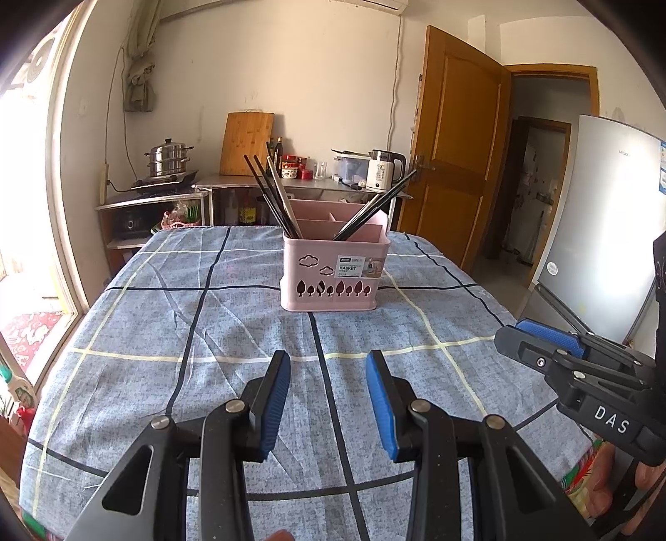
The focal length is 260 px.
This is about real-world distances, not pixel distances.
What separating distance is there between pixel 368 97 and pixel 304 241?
1.69 meters

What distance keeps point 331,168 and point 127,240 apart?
1.42m

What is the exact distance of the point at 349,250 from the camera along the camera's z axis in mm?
336

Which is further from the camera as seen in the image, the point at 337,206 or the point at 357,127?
the point at 357,127

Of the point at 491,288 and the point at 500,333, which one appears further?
the point at 491,288

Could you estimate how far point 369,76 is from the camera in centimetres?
128.9

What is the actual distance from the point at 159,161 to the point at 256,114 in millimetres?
669

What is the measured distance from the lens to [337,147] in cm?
155.1

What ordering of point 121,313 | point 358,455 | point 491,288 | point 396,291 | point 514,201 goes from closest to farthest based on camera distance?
point 358,455 < point 121,313 < point 396,291 < point 491,288 < point 514,201

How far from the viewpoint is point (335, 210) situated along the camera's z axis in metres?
0.40

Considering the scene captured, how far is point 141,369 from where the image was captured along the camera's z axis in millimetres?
229

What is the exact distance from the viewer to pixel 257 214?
5.164 ft

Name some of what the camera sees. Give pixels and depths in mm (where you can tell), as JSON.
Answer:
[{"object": "steel steamer pot", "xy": [170, 158], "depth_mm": 1083}, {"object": "brown wooden door", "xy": [456, 179], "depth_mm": 1454}, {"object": "grey refrigerator", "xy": [612, 233]}, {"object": "wooden cutting board", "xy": [247, 144], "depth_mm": 1371}, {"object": "tabletop", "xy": [233, 333], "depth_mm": 306}]

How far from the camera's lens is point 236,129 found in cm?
131.8

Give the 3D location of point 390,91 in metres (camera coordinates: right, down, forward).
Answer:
(0.428, -1.423, 1.371)

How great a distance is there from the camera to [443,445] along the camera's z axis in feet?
0.20

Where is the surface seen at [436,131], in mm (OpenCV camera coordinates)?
(655, -988, 1259)

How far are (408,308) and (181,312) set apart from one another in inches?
13.61
